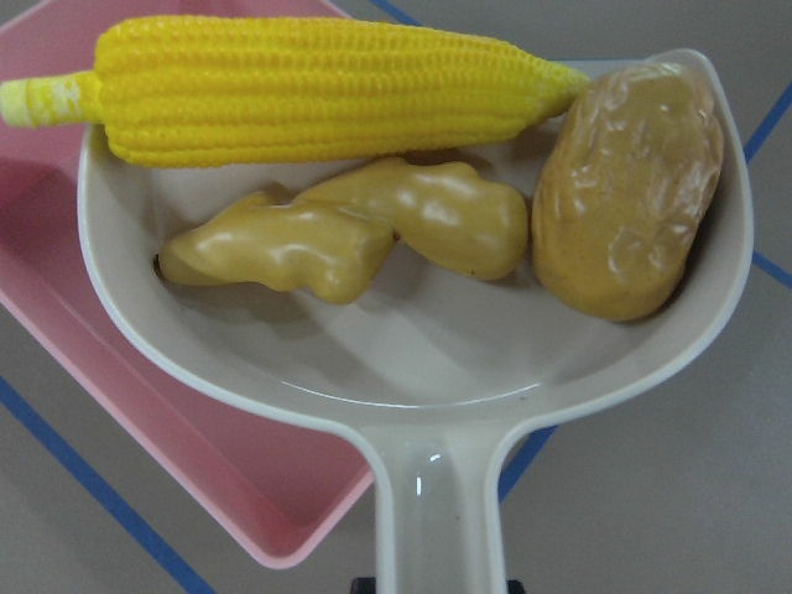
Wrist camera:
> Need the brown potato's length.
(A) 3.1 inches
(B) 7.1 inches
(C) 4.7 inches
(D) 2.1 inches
(A) 3.1 inches
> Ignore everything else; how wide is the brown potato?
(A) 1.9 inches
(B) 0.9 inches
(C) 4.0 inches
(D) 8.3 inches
(A) 1.9 inches
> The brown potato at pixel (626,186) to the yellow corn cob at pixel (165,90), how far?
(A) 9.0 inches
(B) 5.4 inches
(B) 5.4 inches
